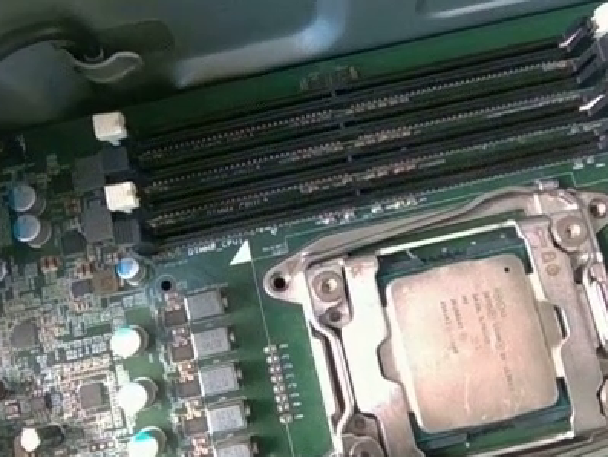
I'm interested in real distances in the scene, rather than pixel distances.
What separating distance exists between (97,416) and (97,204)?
0.199 feet

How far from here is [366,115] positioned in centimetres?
17.9

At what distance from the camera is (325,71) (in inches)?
7.27

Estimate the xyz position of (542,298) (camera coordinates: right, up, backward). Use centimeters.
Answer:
(6.5, -1.9, -16.4)

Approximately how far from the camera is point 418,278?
0.540 feet

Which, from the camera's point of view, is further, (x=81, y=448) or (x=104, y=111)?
(x=104, y=111)

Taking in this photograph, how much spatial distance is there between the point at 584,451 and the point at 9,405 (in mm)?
158

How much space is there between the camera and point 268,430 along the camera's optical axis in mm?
166

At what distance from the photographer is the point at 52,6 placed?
14.1 centimetres

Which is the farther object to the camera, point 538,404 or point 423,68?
point 423,68

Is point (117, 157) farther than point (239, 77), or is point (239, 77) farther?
point (239, 77)

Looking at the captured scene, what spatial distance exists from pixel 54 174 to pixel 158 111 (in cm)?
3.7

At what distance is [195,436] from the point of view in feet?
0.543

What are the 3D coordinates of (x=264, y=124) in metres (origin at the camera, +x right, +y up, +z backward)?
(-0.012, 0.031, -0.180)

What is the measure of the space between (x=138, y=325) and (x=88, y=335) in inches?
0.58

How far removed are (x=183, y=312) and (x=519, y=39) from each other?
129mm

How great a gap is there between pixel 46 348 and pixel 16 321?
1.2 centimetres

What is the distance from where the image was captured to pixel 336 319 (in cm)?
16.6

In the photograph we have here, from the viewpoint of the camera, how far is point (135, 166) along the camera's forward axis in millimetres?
169

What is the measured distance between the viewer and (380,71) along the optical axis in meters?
0.185

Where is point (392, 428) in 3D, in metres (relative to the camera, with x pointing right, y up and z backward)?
(0.023, -0.053, -0.158)
